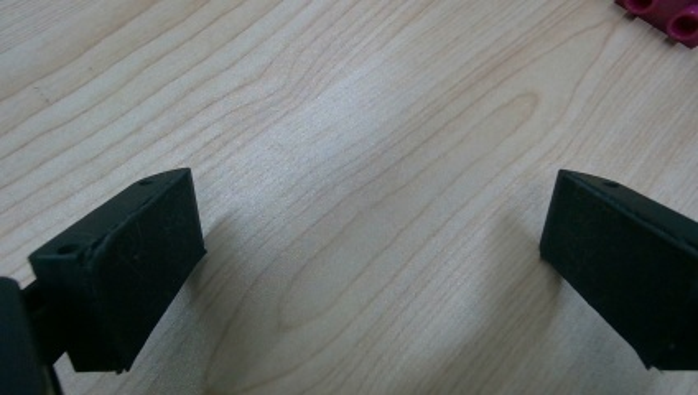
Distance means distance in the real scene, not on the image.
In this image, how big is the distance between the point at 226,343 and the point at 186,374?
11mm

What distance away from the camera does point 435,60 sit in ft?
0.40

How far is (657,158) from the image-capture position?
0.11m

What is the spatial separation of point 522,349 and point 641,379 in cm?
2.8

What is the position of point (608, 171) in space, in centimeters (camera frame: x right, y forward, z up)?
(7.8, 10.6, 0.8)

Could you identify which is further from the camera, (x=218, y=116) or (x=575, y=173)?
(x=218, y=116)

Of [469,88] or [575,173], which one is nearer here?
[575,173]

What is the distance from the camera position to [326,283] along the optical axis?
0.09 m

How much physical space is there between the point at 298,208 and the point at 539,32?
10.5 cm

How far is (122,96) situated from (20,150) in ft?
0.11

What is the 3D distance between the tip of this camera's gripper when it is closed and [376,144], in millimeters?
12

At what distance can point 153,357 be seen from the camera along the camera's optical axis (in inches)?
3.41

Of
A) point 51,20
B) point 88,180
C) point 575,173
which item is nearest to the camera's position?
point 575,173

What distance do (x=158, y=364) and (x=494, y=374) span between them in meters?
0.08

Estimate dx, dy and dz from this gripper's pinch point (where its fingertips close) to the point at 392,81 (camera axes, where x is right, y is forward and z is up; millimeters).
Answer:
(10, 10, 34)

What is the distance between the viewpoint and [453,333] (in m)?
0.09

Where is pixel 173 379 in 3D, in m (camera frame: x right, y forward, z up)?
(-0.042, 0.085, -0.044)

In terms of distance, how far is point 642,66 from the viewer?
121 mm

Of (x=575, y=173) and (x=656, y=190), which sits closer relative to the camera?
(x=575, y=173)

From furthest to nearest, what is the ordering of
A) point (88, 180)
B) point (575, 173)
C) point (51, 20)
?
point (51, 20) > point (88, 180) > point (575, 173)

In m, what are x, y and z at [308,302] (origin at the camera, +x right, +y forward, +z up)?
(-0.010, 0.092, -0.027)

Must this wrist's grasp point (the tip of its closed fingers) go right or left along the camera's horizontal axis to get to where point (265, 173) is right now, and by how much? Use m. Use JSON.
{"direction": "left", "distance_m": 0.029}

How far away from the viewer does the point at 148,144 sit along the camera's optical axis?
0.11 metres

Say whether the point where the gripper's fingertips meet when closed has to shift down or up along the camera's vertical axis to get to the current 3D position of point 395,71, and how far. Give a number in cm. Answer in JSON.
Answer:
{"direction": "up", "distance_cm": 3.7}

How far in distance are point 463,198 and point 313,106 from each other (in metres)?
0.05

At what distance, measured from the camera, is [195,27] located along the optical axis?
0.12m

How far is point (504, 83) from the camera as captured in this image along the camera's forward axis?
0.386ft
